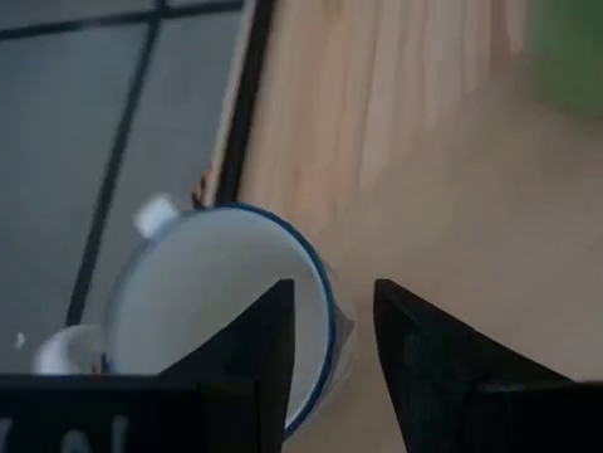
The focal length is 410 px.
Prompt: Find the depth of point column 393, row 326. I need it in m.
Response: 0.088 metres.

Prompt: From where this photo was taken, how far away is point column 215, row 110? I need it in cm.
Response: 170.0 centimetres.

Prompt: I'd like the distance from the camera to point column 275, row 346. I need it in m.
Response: 0.071 metres.

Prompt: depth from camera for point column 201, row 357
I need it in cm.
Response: 6.5 centimetres.

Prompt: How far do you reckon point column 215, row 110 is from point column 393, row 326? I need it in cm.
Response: 173.1 centimetres.

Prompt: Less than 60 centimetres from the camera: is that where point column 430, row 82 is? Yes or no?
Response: Yes.

